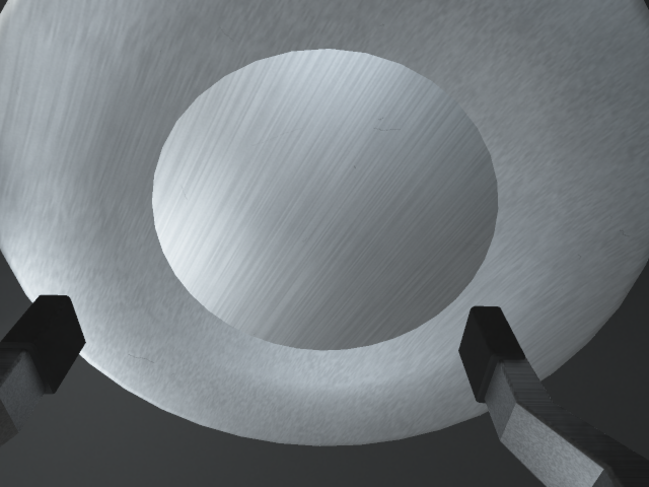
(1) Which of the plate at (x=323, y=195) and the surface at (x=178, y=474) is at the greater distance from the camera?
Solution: the surface at (x=178, y=474)
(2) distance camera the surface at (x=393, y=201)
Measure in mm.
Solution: 175 mm
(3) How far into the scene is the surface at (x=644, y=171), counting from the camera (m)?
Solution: 0.149 m
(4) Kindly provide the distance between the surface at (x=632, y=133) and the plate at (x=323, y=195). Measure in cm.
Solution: 10.6 cm
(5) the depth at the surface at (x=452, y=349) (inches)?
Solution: 8.3 in
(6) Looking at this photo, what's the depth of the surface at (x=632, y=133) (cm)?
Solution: 14.3 cm
